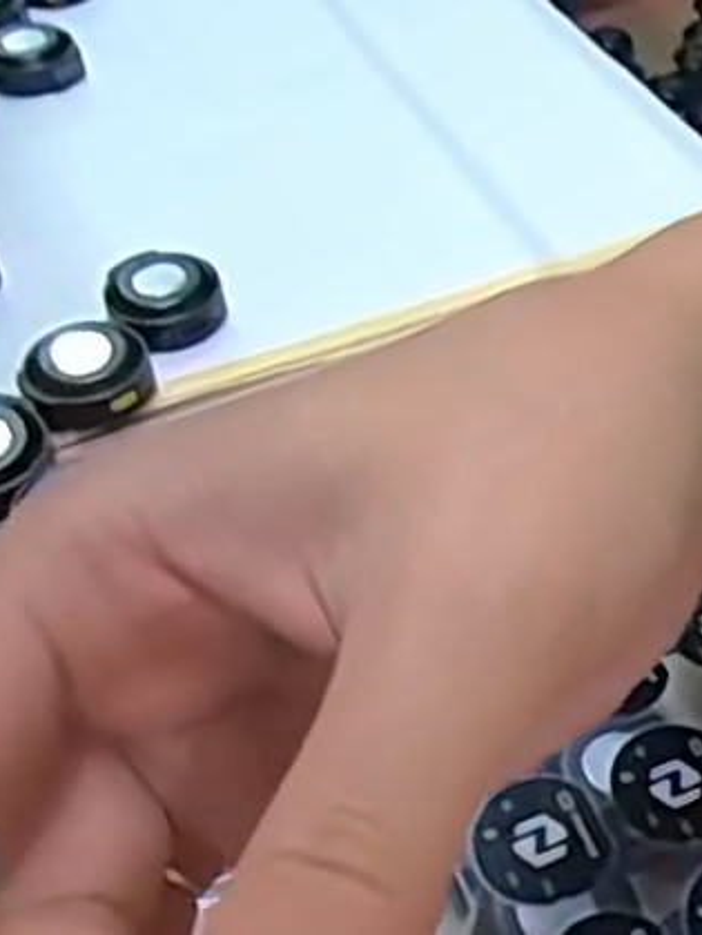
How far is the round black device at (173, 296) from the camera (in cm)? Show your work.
Opposite edges: (104, 302), (226, 302)
Real size ≈ 3.1 cm
Apparent size = 226 - 104 = 122 px
Focal length ≈ 1410 px
Depth = focal length × real size / apparent size = 1410 × 3.1 / 122 = 35.8 cm
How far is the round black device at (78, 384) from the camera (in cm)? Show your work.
Opposite edges: (17, 377), (155, 376)
Real size ≈ 3.3 cm
Apparent size = √((155 - 17)² + (377 - 376)²) = 138 px
Depth = focal length × real size / apparent size = 1410 × 3.3 / 138 = 33.7 cm
